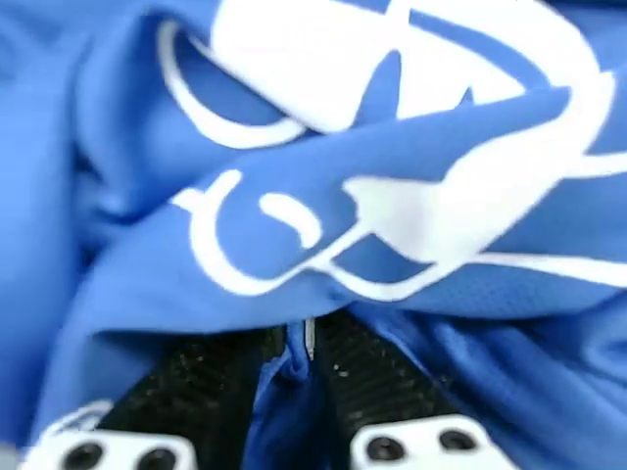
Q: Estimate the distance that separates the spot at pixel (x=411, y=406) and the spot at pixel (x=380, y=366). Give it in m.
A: approximately 0.013 metres
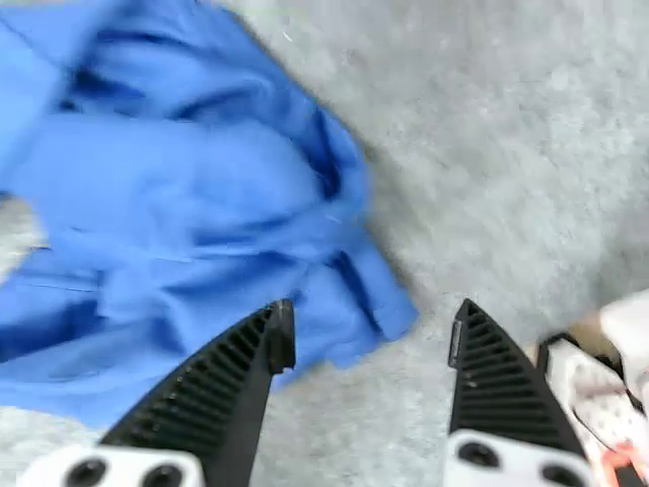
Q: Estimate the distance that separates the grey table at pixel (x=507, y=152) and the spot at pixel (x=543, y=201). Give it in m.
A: approximately 0.032 metres
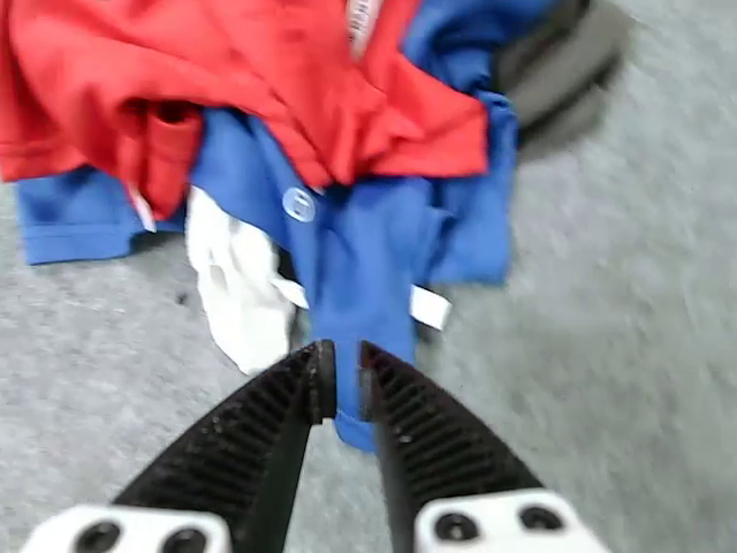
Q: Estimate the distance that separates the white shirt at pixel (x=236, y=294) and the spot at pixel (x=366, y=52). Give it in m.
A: approximately 0.114 metres
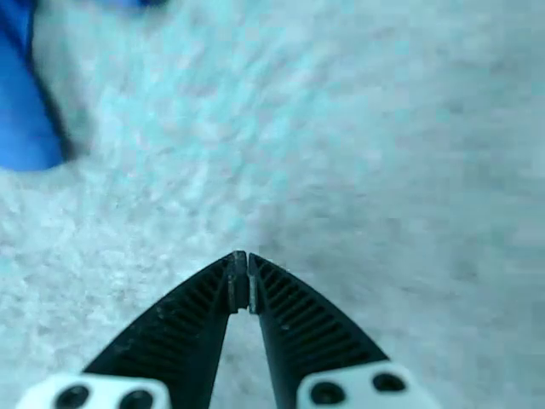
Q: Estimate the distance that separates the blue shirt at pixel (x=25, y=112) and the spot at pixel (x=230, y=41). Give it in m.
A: approximately 0.064 metres
